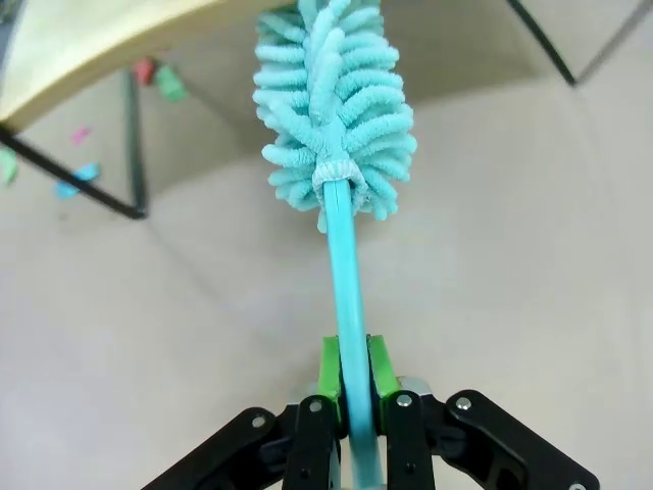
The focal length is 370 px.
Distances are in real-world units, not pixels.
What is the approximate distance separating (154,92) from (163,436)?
28.9 centimetres

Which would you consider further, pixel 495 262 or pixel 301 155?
pixel 495 262

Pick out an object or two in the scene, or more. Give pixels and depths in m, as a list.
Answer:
- handle [345,276]: 0.125 m
- board [92,46]: 0.112 m

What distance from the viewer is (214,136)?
27.6 cm

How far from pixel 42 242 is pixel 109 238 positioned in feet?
0.28

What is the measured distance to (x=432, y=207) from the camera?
0.26 meters

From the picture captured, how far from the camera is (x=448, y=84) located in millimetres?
278

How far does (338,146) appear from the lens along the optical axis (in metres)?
0.13

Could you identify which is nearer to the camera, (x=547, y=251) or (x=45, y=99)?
(x=45, y=99)

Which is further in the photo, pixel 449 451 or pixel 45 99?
pixel 45 99

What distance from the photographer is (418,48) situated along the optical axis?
287 millimetres

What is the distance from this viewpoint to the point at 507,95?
275 mm

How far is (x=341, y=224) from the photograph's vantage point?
0.419ft

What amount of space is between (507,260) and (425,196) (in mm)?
76

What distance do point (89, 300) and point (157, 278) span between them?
6.9 cm

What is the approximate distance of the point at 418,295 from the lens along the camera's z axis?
0.808 feet

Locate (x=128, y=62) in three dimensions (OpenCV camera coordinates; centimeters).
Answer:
(-8.5, -7.9, 12.5)

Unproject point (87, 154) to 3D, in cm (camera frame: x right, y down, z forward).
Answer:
(-22.2, -8.8, 27.9)
